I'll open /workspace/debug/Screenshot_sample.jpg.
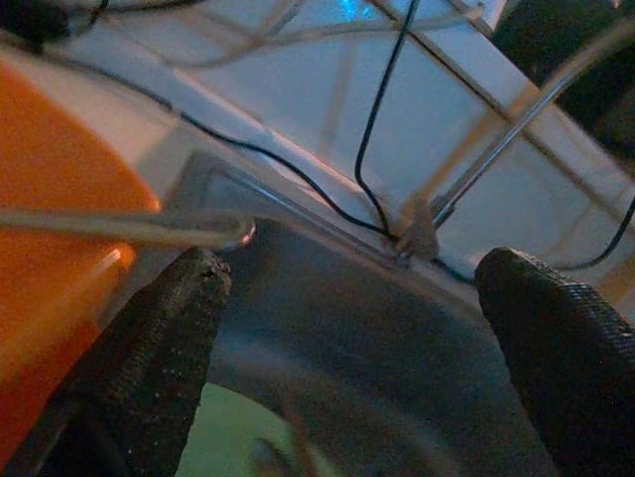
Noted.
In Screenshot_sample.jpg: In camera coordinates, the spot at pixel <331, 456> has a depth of 42.5 centimetres.
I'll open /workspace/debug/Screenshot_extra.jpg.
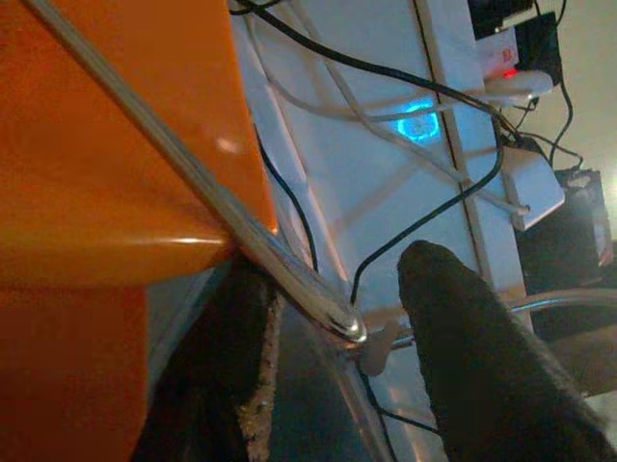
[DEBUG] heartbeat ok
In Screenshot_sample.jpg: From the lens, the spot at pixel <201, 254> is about 9.6 centimetres away.
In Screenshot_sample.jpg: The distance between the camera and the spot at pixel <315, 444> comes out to 42.4 centimetres.
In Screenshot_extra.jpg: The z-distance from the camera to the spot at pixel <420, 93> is 37.9 centimetres.
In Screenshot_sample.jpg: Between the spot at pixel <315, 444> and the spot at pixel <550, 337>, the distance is 40.7 centimetres.
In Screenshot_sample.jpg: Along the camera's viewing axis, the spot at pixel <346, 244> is 42.9 centimetres out.
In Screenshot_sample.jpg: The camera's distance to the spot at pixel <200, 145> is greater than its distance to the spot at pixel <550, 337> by 30.1 centimetres.
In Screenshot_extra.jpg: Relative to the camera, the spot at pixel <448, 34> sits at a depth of 35.6 centimetres.
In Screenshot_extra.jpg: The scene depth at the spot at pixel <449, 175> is 41.1 centimetres.
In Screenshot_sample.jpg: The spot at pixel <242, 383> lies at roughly 41.6 centimetres from the camera.
